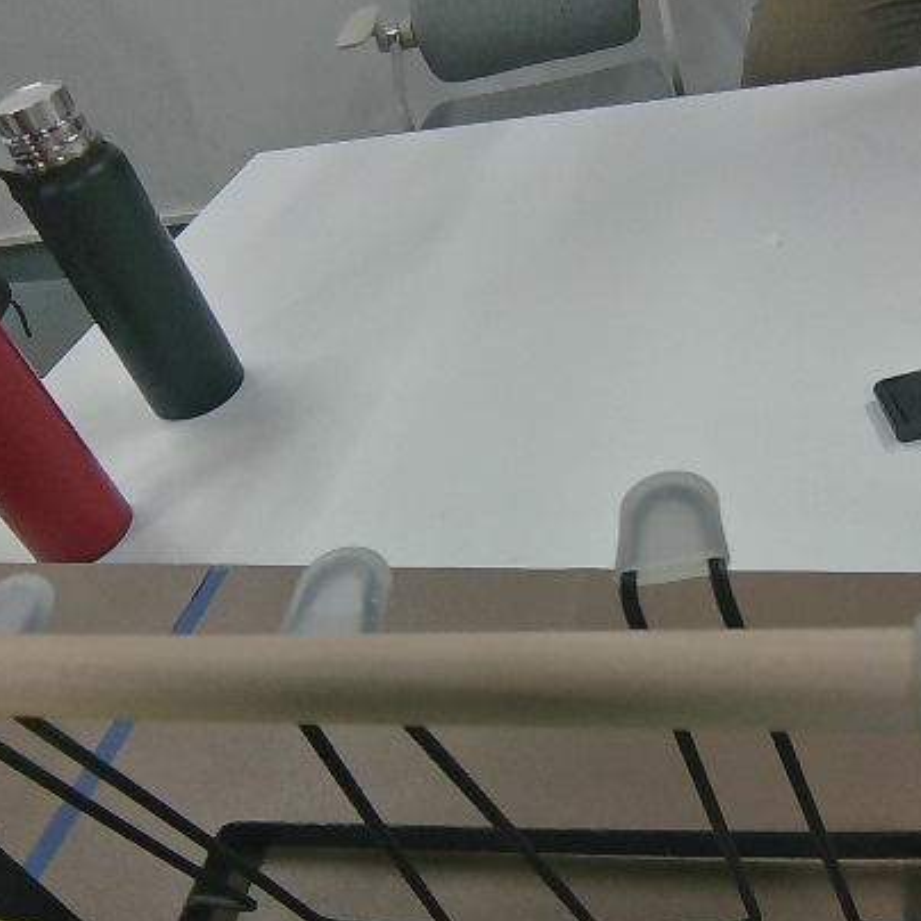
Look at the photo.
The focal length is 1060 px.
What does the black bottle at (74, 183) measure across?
68 millimeters.
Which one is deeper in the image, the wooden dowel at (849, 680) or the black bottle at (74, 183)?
The black bottle.
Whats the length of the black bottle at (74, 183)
232 millimeters.
